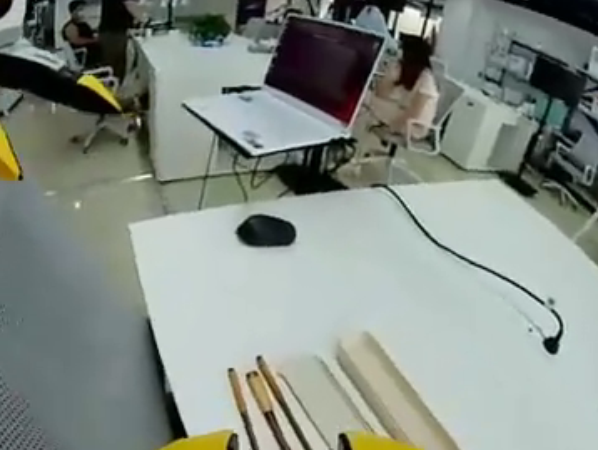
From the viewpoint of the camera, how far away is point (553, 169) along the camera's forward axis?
12.806ft

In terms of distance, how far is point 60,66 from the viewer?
22.4 cm

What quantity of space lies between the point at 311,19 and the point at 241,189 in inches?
60.29

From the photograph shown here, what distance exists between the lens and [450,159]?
3.663 metres

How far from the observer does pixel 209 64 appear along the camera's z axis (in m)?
2.037

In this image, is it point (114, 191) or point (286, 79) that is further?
point (114, 191)

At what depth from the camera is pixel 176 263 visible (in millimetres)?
517

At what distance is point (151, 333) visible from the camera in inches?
16.65

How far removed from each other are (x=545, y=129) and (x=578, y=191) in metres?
1.065

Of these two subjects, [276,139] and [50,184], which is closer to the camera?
[276,139]

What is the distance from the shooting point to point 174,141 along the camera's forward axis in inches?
82.04

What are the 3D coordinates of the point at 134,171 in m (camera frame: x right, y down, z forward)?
(-1.133, -0.404, 2.267)

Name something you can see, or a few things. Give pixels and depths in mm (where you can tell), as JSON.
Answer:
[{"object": "open case tray", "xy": [318, 395], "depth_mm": 374}, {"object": "mouse", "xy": [266, 231], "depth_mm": 587}, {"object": "laptop", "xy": [288, 87], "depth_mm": 882}, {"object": "grey mesh chair", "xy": [14, 390]}, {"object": "cable", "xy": [486, 270]}, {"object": "white counter", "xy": [465, 337], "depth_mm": 491}]

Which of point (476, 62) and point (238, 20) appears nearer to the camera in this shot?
point (238, 20)

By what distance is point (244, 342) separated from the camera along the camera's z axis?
0.422 metres

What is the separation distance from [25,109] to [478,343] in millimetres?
5020

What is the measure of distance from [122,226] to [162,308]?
1528 millimetres

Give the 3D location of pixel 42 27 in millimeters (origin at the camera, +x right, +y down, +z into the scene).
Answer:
(-3347, -2868, 3294)
